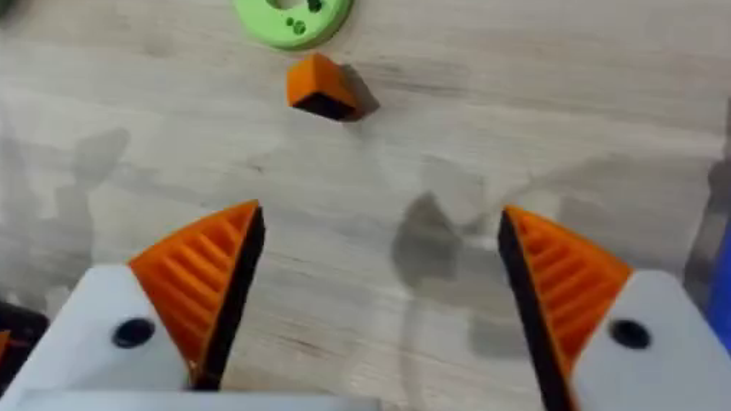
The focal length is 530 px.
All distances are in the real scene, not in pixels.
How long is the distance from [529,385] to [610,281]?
0.212 meters

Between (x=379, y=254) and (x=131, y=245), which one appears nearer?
(x=379, y=254)

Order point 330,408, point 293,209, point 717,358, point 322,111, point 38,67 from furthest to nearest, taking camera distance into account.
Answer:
1. point 38,67
2. point 293,209
3. point 322,111
4. point 717,358
5. point 330,408

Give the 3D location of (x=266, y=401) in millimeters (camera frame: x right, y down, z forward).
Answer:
(-22, 43, 117)

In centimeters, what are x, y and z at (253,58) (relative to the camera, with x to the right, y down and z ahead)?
(-8.7, -11.4, 40.5)

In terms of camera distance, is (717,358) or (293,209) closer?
(717,358)

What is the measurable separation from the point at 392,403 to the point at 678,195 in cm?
23.6

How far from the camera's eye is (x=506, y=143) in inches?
13.90

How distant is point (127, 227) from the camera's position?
0.445 metres

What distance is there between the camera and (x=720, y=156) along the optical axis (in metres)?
0.317

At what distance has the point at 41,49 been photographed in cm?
46.5

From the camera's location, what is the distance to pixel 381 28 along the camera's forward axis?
0.375 meters

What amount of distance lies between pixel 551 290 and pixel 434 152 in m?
0.210

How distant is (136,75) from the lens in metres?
0.437

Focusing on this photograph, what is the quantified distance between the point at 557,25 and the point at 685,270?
0.572 ft

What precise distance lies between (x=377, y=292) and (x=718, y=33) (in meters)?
0.272

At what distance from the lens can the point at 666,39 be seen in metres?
0.323

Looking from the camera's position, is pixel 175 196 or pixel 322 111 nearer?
pixel 322 111

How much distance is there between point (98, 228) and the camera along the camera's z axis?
453mm

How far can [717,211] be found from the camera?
1.044 ft

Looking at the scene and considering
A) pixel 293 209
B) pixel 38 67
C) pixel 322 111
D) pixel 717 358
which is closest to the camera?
pixel 717 358

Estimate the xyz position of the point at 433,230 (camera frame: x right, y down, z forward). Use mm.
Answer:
(47, 17, 370)

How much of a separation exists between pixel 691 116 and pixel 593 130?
56 millimetres
